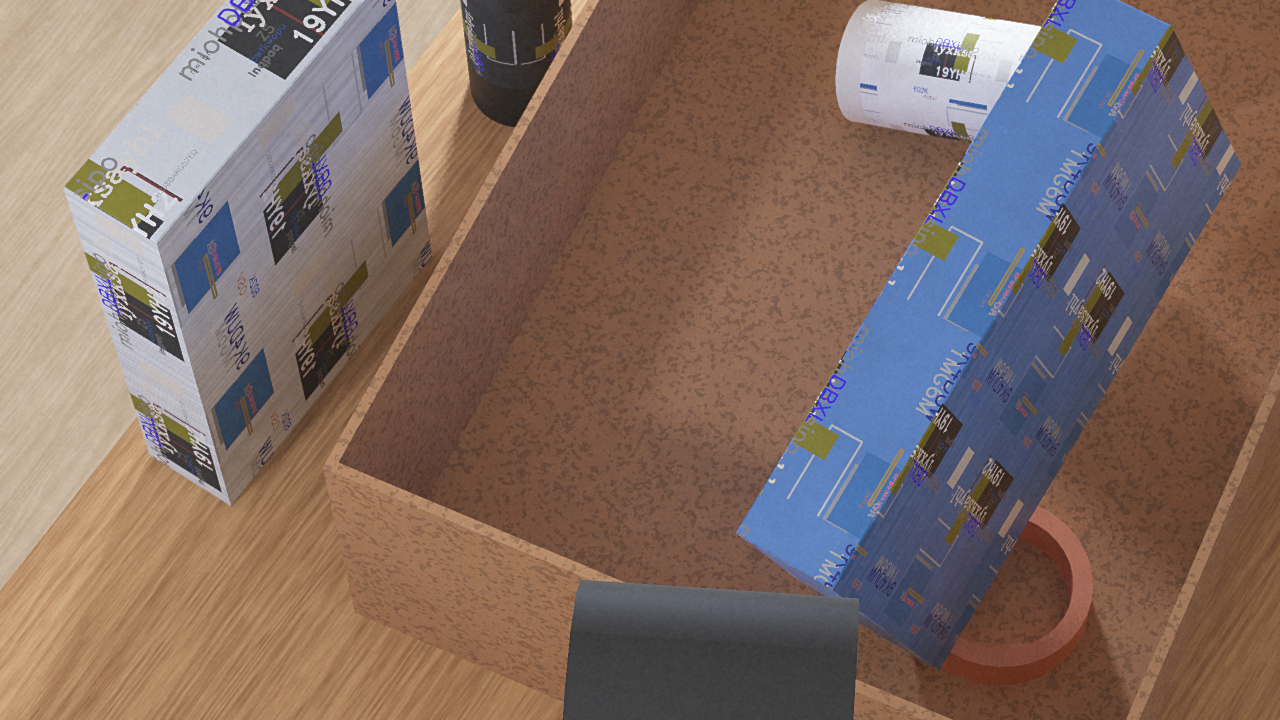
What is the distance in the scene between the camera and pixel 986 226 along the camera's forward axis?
1564mm

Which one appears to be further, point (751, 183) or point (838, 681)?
point (751, 183)

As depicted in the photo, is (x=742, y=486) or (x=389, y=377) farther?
(x=742, y=486)

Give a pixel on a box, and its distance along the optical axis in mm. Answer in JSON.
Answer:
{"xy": [1000, 328], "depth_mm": 1563}

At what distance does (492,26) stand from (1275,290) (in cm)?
44.9

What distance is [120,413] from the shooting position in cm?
276.1

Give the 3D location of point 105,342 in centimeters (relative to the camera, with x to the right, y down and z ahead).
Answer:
(-43.9, -1.4, 279.2)

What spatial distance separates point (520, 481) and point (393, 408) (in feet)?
0.476

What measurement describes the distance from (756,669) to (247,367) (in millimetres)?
527

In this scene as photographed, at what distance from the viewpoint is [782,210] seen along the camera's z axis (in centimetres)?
188.0

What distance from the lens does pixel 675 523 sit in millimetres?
1791

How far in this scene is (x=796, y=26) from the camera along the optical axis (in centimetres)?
193.8

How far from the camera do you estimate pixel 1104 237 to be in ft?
5.324

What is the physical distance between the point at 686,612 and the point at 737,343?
562 millimetres

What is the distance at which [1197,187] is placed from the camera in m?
1.703

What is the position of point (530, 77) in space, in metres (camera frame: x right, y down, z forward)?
(-0.060, -0.155, 1.868)

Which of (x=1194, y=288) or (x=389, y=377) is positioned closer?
(x=389, y=377)

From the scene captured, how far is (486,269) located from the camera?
1740 mm
